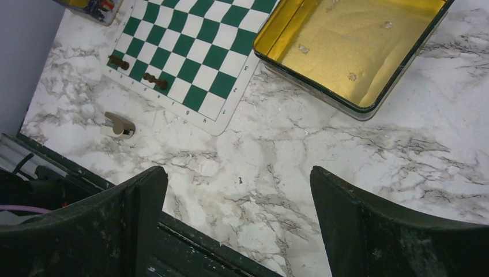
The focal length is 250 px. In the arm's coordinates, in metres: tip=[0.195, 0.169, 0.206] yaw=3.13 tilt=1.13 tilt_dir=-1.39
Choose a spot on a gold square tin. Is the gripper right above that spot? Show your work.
Gold square tin: pixel (340, 45)
Spot straight below the gripper: (300, 184)
Offset right in the picture ≈ 0.066 m
Offset up in the picture ≈ 0.178 m
Picture right, in the arm's axes = (cos(yaw), sin(yaw)) = (cos(3.13), sin(3.13)) = (-1.000, 0.012)
Picture up, in the arm's axes = (-sin(yaw), cos(yaw)) = (-0.012, -1.000)
Move = offset right × picture right + offset up × picture up = 0.066 × (-1.000, 0.012) + 0.178 × (-0.012, -1.000) = (-0.068, -0.177) m
Goal = tip + move = (0.195, 0.169) + (-0.068, -0.177) = (0.127, -0.008) m
Distance to move = √((-0.068)² + (-0.177)²) = 0.190 m
Lined up (within 0.02 m)? 0.190 ≥ 0.02, so no
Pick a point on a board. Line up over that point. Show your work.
Board: pixel (184, 40)
Spot straight below the gripper: (300, 184)
Offset right in the picture ≈ -0.185 m
Offset up in the picture ≈ 0.254 m
Picture right, in the arm's axes = (cos(yaw), sin(yaw)) = (cos(3.13), sin(3.13)) = (-1.000, 0.012)
Picture up, in the arm's axes = (-sin(yaw), cos(yaw)) = (-0.012, -1.000)
Move = offset right × picture right + offset up × picture up = -0.185 × (-1.000, 0.012) + 0.254 × (-0.012, -1.000) = (0.182, -0.256) m
Goal = tip + move = (0.195, 0.169) + (0.182, -0.256) = (0.377, -0.087) m
Distance to move = √(0.182² + (-0.256)²) = 0.314 m
Lined up to begin with (within 0.02 m)? 0.314 ≥ 0.02, so no
